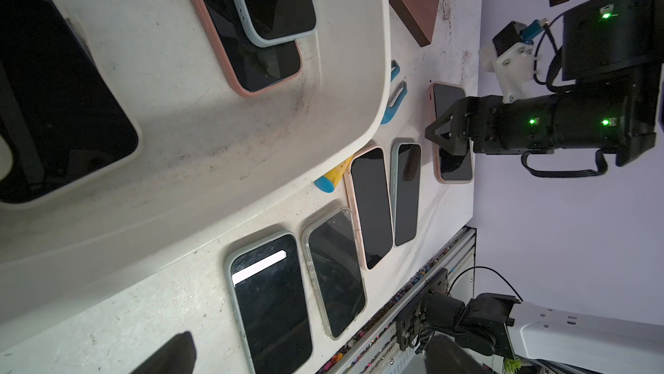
Which side of the fingers is the pink-cased phone @ (221, 48) on, and how far over?
Left 6.9 centimetres
Going 30 centimetres along the direction the fingers point: short of the pink-cased phone @ (221, 48) still? Yes or no?
No
